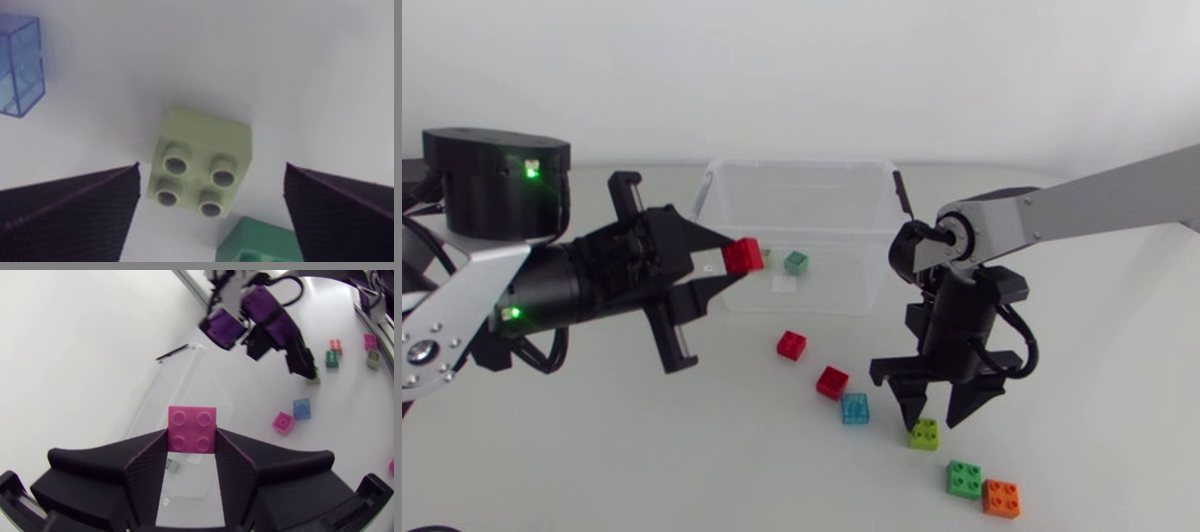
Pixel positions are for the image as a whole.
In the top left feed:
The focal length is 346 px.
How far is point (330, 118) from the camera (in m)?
0.122
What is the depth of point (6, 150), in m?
0.145
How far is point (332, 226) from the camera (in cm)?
8.0
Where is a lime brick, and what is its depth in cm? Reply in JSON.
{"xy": [199, 162], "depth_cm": 11.1}
